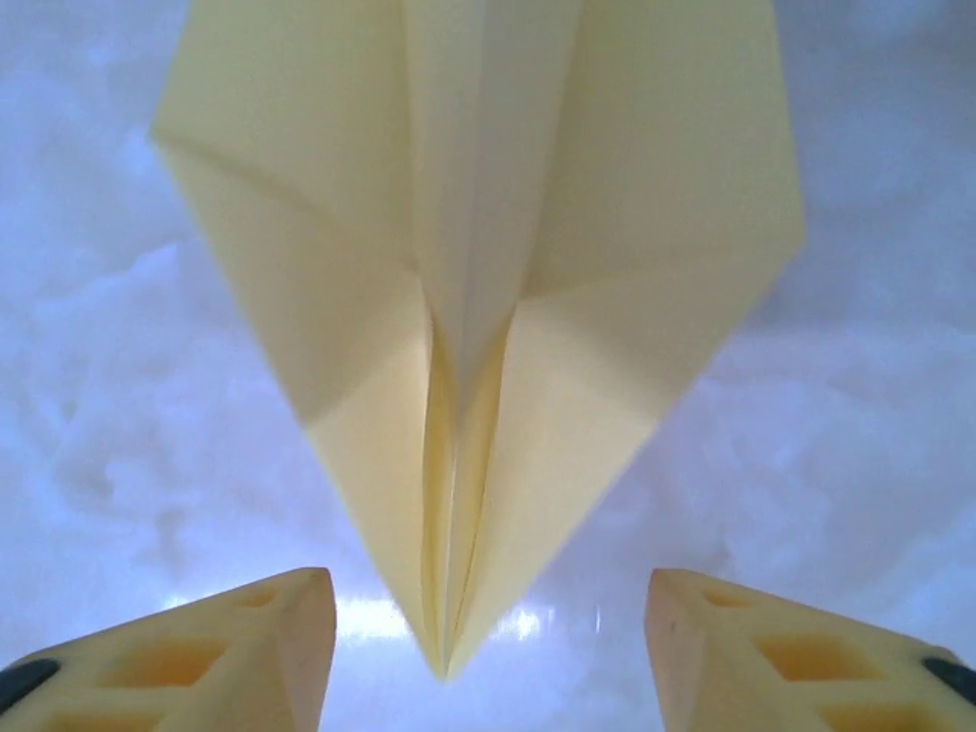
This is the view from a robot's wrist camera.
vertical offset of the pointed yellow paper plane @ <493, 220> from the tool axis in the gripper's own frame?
Up 4.8 cm.
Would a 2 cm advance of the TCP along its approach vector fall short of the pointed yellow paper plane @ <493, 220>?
Yes.
